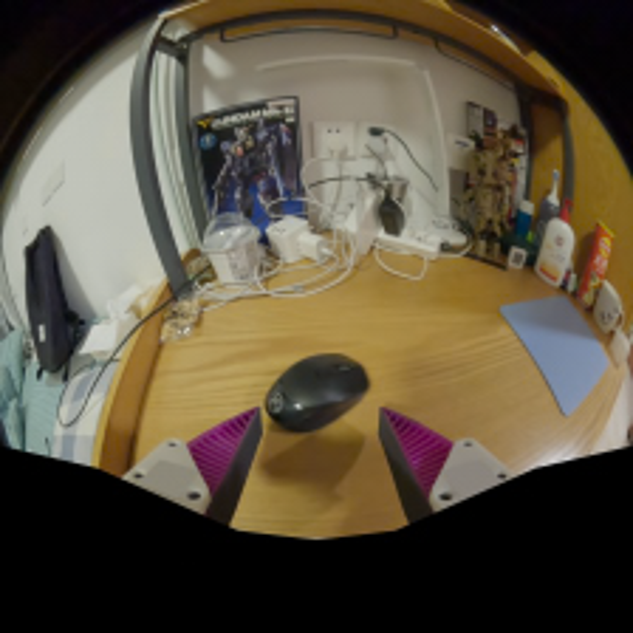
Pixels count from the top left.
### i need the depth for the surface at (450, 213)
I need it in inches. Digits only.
18.7

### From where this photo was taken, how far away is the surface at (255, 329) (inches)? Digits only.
12.5

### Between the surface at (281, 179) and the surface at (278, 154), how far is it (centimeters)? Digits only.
5.0

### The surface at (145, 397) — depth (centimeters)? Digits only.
24.3

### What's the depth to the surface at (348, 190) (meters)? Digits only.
0.496

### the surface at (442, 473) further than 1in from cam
Yes.

